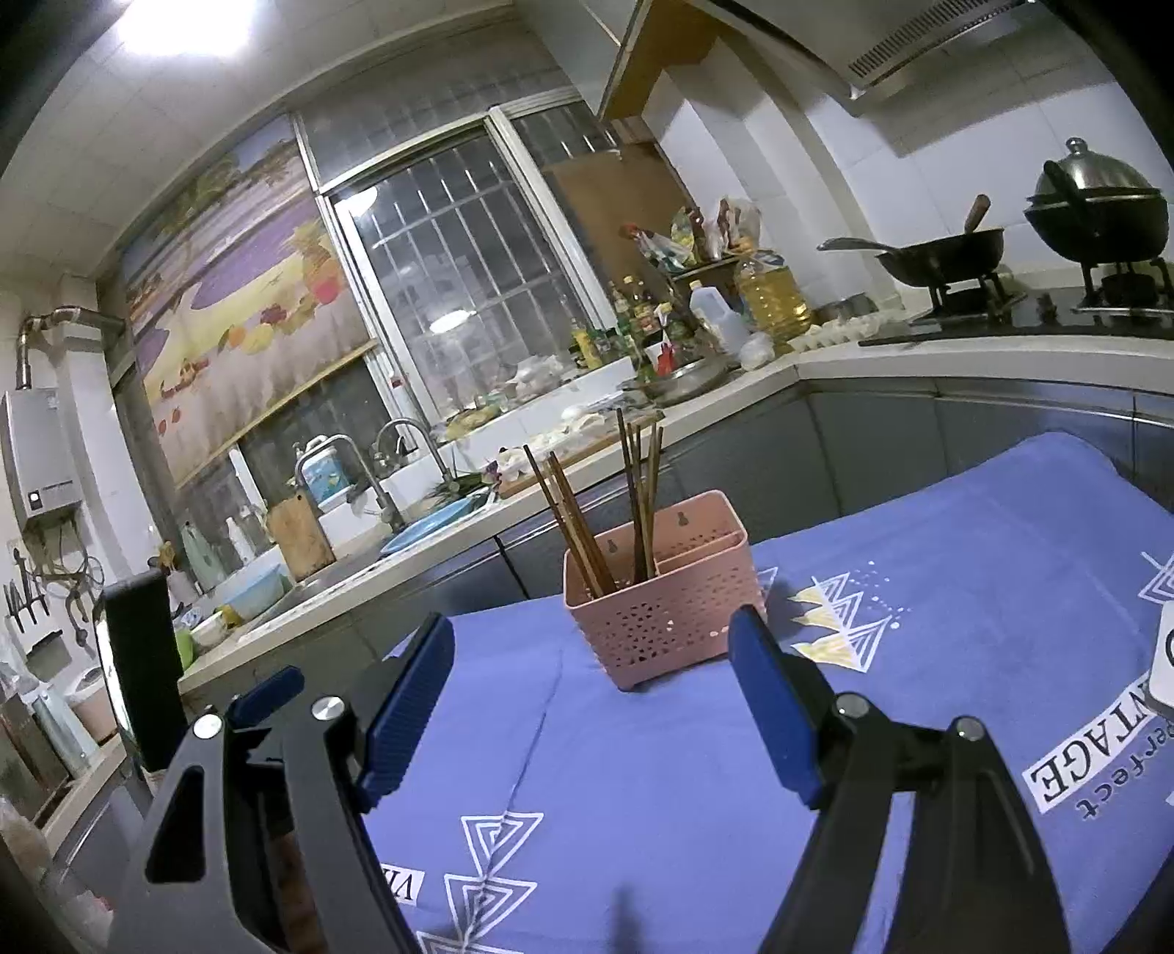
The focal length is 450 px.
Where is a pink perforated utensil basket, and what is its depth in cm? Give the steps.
Pixel: (646, 630)
Endpoints: (583, 632), (749, 554)
Apparent size = √((749 - 583)² + (632 - 554)²) = 183 px
True size ≈ 15.5 cm
Depth = focal length · true size / apparent size = 450 · 15.5 / 183 = 38.1 cm
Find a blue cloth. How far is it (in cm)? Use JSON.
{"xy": [560, 813], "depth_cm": 29.1}
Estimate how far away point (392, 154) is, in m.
1.194
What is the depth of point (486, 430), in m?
1.360
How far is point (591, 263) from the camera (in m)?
1.399
